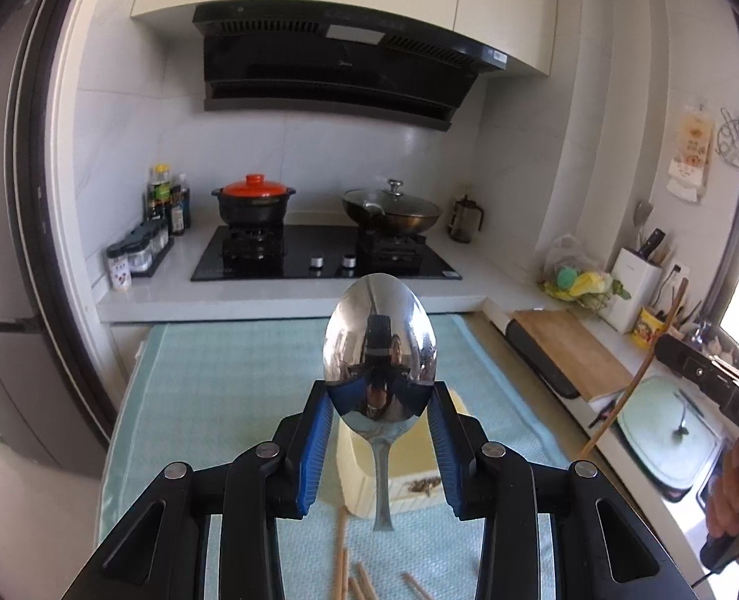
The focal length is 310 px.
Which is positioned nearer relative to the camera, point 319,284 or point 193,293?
point 193,293

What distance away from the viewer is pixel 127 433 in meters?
0.37

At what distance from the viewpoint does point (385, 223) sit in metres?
0.87

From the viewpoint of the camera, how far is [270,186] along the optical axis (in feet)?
2.71

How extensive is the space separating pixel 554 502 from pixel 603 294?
39.26 inches

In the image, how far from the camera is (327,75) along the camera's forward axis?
2.642ft

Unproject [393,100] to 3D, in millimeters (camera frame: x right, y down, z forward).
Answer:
(81, -700, 945)

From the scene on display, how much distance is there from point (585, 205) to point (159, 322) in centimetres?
132.6

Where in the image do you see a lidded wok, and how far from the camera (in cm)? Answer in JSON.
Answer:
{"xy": [391, 210], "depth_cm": 85.5}

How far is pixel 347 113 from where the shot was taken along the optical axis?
3.120ft

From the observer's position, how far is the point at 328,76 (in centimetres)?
80.9

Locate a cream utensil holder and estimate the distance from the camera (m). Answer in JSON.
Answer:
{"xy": [411, 477], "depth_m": 0.298}

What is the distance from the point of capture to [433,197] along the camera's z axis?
4.181 ft

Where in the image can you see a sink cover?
[671,432]

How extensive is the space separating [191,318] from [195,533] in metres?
0.69

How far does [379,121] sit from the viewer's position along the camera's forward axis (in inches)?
41.83

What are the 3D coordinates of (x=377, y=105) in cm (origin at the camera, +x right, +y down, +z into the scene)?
(2.2, -67.8, 94.7)

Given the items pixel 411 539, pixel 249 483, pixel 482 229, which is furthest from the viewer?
pixel 482 229

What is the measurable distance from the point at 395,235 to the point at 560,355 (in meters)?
0.57

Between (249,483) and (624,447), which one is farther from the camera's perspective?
(624,447)

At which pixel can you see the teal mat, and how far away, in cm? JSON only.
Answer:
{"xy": [218, 381], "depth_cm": 52.2}

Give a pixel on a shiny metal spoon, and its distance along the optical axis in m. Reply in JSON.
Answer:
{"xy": [379, 340], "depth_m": 0.118}

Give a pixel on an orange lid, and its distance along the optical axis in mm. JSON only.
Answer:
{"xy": [255, 189], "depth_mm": 796}
